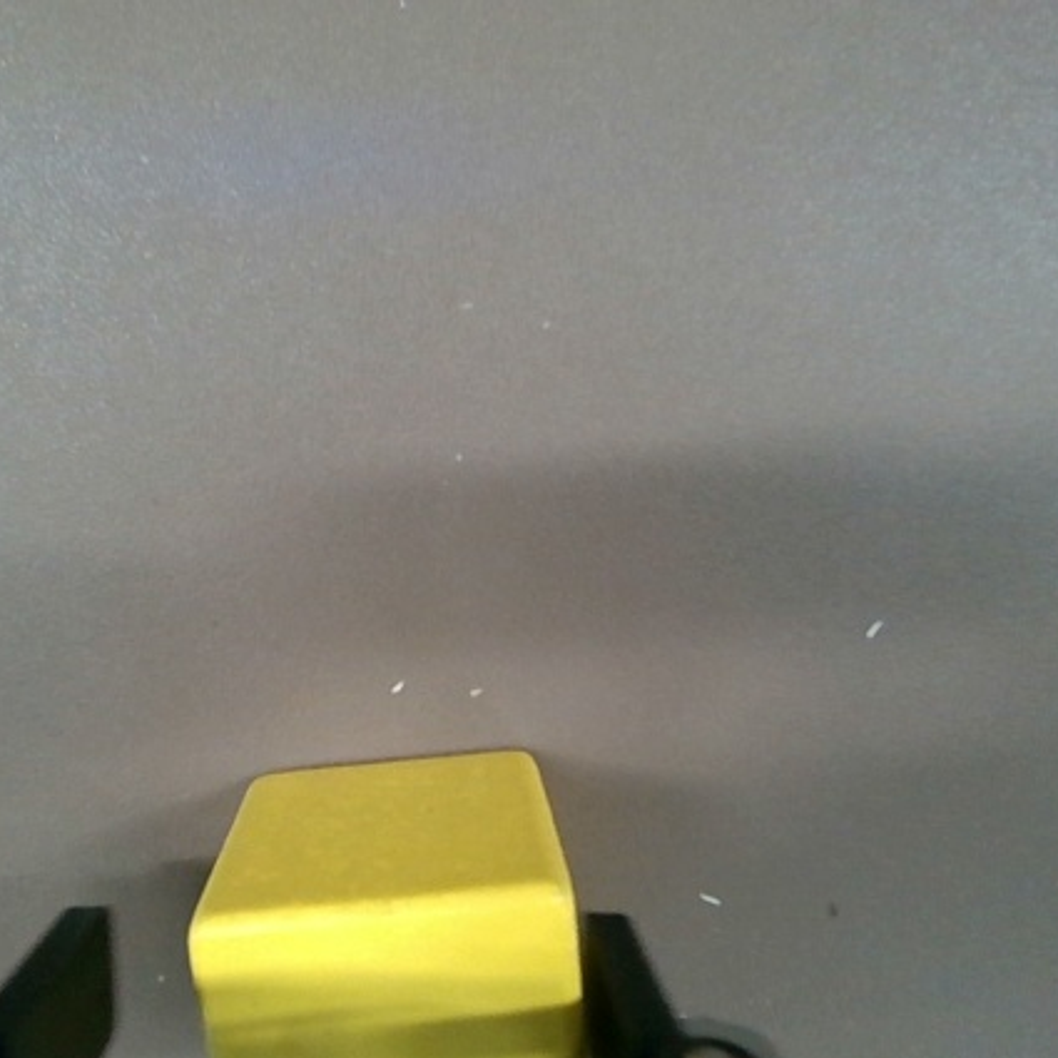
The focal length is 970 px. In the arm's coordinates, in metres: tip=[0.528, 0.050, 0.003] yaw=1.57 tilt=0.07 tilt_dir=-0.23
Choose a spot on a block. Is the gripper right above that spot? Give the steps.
Block: pixel (387, 984)
Spot straight below the gripper: (356, 951)
Offset right in the image ≈ 0.007 m
Offset up in the image ≈ 0.018 m (measured in the arm's xy plane; from this camera angle, the point appears below the landing spot)
Image right, in the arm's axes = (cos(yaw), sin(yaw)) = (cos(1.57), sin(1.57)) = (0.001, 1.000)
Image up, in the arm's axes = (-sin(yaw), cos(yaw)) = (-1.000, 0.001)
Move = offset right × image right + offset up × image up = 0.007 × (0.001, 1.000) + 0.018 × (-1.000, 0.001) = (-0.018, 0.007) m
New position = tip + move = (0.528, 0.050) + (-0.018, 0.007) = (0.510, 0.057) m
Length of the move = √((-0.018)² + 0.007²) = 0.019 m
Lined up (within 0.02 m)? 0.019 < 0.02, so yes
